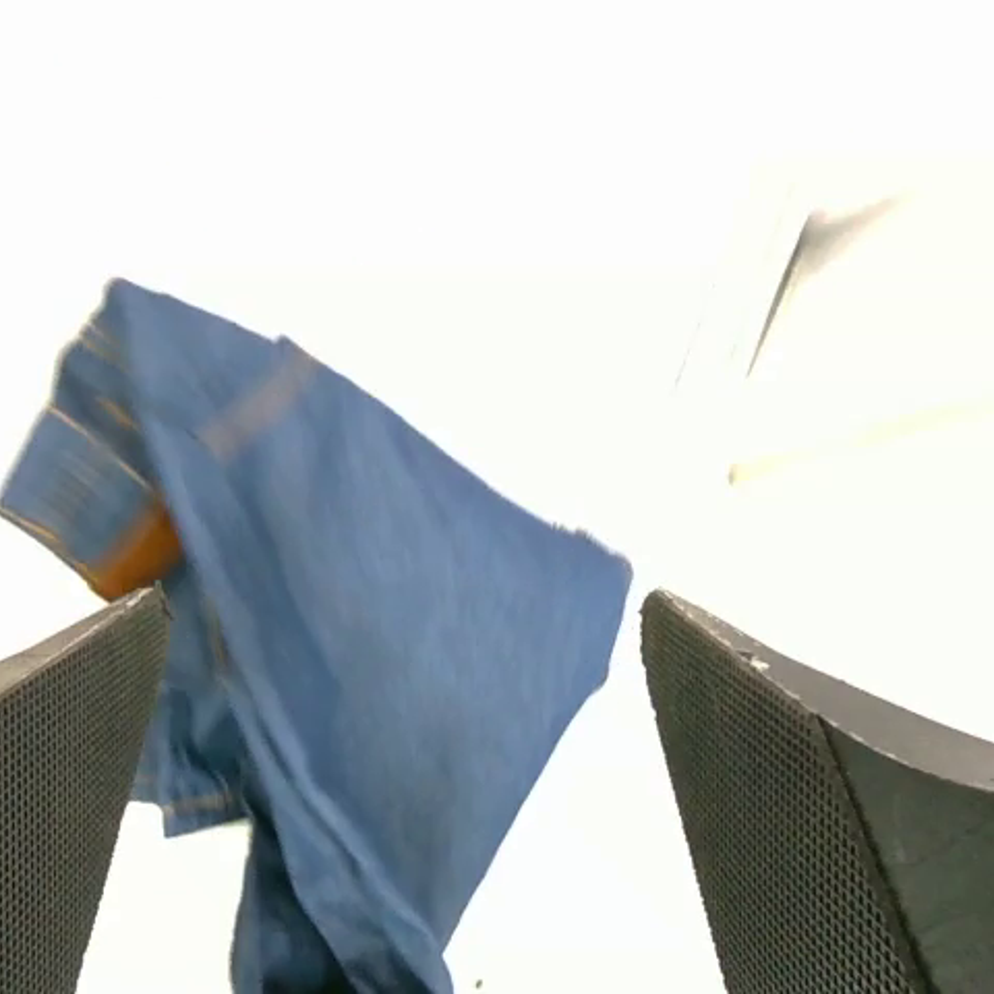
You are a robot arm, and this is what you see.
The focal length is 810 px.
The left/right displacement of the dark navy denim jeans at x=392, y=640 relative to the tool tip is 6 millimeters to the left.
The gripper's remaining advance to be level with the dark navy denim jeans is 88 millimeters.
